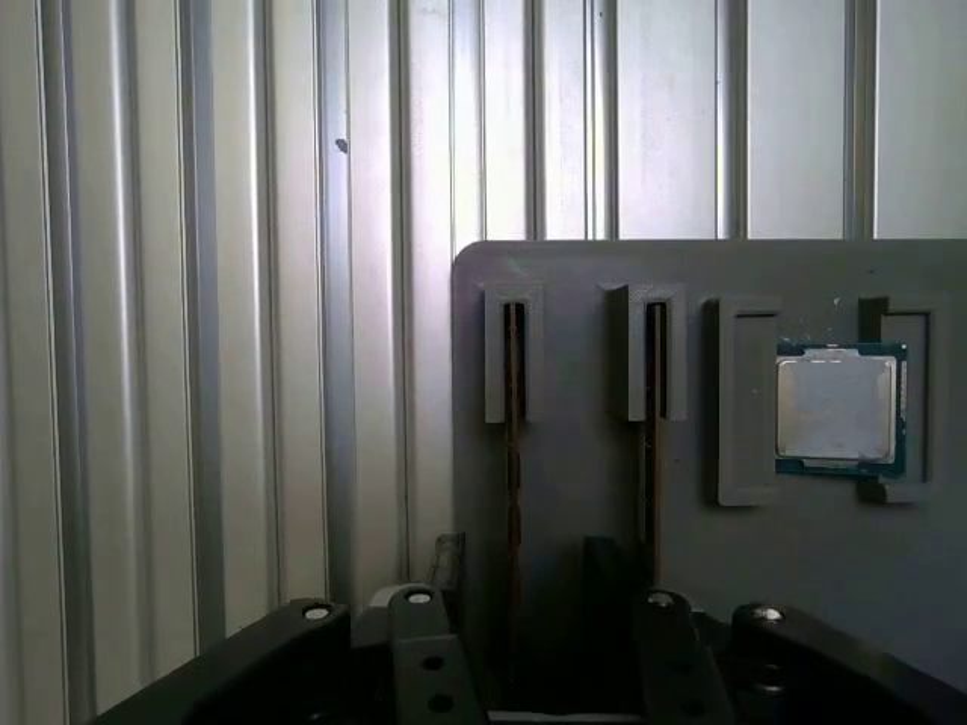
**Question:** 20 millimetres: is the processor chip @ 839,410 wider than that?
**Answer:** yes

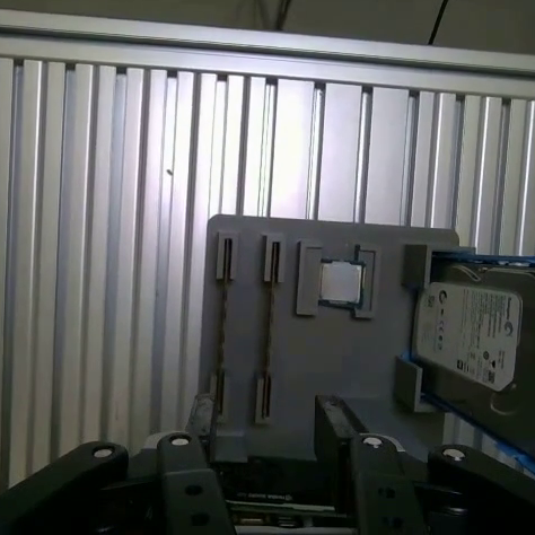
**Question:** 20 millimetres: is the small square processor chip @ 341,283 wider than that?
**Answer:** yes

